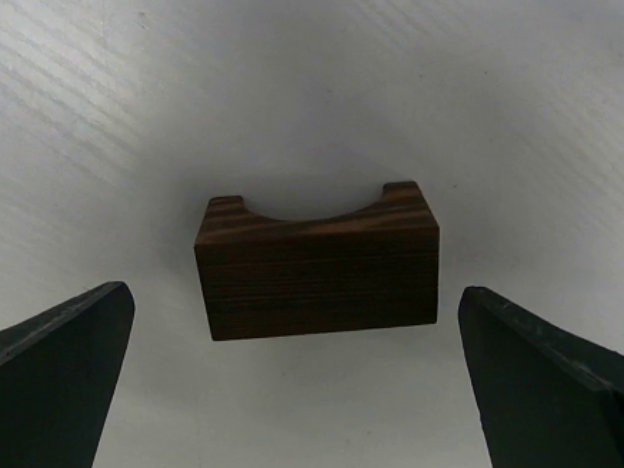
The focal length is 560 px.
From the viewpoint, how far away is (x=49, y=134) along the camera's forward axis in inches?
5.95

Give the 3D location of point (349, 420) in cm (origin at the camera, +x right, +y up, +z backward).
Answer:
(1.3, -6.7, -20.0)

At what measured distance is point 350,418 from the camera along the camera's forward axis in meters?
0.200

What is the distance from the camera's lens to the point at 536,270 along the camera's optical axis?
175 mm

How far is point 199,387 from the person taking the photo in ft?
0.628

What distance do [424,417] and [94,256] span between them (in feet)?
0.413

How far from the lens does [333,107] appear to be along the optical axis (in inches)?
5.92

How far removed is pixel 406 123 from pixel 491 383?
0.071m

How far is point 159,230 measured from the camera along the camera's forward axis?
16.5 centimetres

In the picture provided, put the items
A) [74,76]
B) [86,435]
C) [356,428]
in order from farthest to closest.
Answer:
[356,428], [74,76], [86,435]

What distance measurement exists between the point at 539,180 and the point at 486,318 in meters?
0.056

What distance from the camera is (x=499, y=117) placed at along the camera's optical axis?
0.502 ft

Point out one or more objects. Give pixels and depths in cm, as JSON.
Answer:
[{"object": "arched notch", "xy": [317, 264], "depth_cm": 13.6}]

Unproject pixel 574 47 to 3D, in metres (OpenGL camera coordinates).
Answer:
(0.069, 0.049, -0.145)

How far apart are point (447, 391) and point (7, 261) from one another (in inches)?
5.90

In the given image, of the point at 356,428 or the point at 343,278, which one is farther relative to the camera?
the point at 356,428

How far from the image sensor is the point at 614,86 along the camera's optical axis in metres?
0.150

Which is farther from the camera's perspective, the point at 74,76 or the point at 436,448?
the point at 436,448
